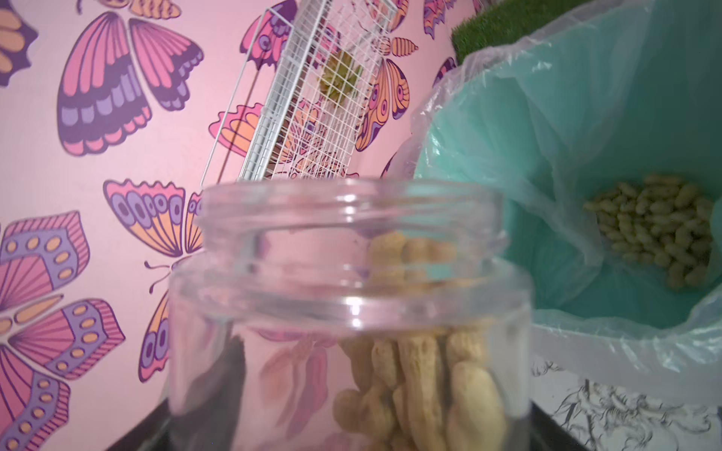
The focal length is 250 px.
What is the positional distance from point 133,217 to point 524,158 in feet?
1.658

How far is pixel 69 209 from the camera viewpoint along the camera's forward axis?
308 mm

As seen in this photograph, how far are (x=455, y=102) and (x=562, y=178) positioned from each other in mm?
181

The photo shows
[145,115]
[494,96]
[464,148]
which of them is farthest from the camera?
[145,115]

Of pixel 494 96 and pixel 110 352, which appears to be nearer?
pixel 494 96

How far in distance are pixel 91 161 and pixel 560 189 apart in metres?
0.595

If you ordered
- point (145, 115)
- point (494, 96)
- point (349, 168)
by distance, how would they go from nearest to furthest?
1. point (494, 96)
2. point (145, 115)
3. point (349, 168)

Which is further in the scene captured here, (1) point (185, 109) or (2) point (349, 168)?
(2) point (349, 168)

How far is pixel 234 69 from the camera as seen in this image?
1.260 ft

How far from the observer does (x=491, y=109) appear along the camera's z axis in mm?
262

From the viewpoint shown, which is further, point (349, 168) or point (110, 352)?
point (349, 168)

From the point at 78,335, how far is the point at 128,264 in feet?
0.314

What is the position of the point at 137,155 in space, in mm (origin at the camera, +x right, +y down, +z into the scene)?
(-279, -81, 335)

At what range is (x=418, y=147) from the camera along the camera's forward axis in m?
0.278

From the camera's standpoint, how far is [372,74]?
514 mm

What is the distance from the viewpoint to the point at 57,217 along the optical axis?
0.997 feet

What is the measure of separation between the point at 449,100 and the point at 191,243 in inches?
14.96

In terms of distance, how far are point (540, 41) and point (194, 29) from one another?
41.8 cm

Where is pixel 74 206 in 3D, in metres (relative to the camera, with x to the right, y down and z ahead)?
(-0.336, -0.017, 0.310)

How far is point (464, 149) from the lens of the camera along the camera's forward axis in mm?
295

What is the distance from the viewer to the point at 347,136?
0.494 metres

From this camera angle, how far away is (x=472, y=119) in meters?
0.273

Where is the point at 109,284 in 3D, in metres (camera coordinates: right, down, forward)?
(-0.311, 0.078, 0.329)
